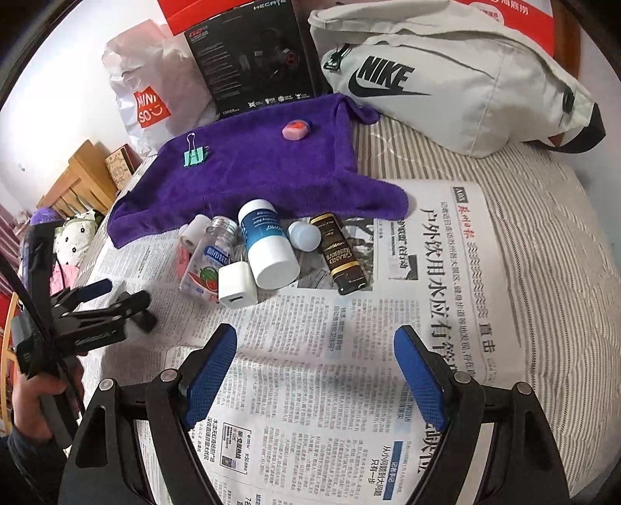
1. Determine whether the black-gold lighter at column 342, row 253 is positioned farther from the camera than the newspaper at column 349, row 349.
Yes
2. Determine whether the surface at column 339, row 242 is positioned farther from the camera than the surface at column 360, row 89.
No
3. Determine whether the blue-white bottle at column 266, row 242 is positioned farther from the camera than the surface at column 207, row 218.
No
4. Determine whether the white charger at column 236, row 285 is positioned farther from the camera than the surface at column 419, row 387.
Yes
5. Determine whether the surface at column 448, row 391 is positioned farther from the camera than the surface at column 118, row 232.
No
6. Estimate the true distance between the blue-white bottle at column 266, row 242 and the newspaper at column 349, row 349. (Unit: centimetres) Leave out the unit.
9.9
